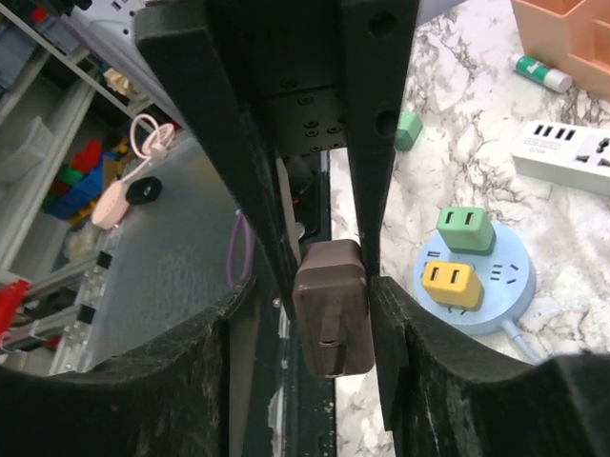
distance camera the spot at pixel (450, 107)
Round it. Answer in a sentence. In camera coordinates, the spot at pixel (450, 107) has a depth of 53 centimeters.
Distance, the spot at pixel (540, 288) to the spot at pixel (162, 228)? Round it. Answer in a sentence. The estimated distance from the spot at pixel (162, 228) to the spot at pixel (540, 288) is 66 centimeters.
How far back from the lens is the spot at pixel (540, 288)? Round it. Answer in a sentence. The distance between the lens and the spot at pixel (540, 288) is 35 centimeters.
How much extra distance from the camera does the spot at pixel (29, 236) have compared with the spot at pixel (94, 433)? Round it. Answer in a sentence. Along the viewing axis, the spot at pixel (29, 236) lies beyond the spot at pixel (94, 433) by 228 centimeters.
Tell me how far into the scene the spot at pixel (468, 253) sits, measured from the camera. Round it. Answer in a sentence. In camera coordinates, the spot at pixel (468, 253) has a depth of 38 centimeters.
What's the depth of the spot at pixel (162, 228) in this frame? Round it. Answer in a sentence. The distance from the camera to the spot at pixel (162, 228) is 80 centimeters.
distance camera the spot at pixel (538, 233)
Round it. Answer in a sentence. The camera sees the spot at pixel (538, 233) at a depth of 38 centimeters.
